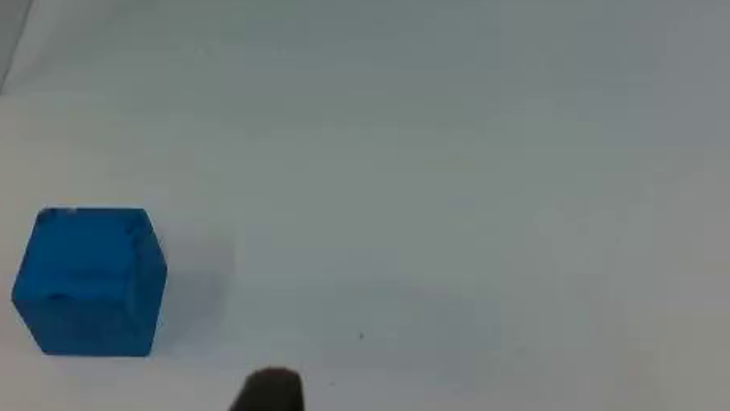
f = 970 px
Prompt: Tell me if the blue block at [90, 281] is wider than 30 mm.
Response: Yes

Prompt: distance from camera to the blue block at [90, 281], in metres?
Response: ~0.419 m

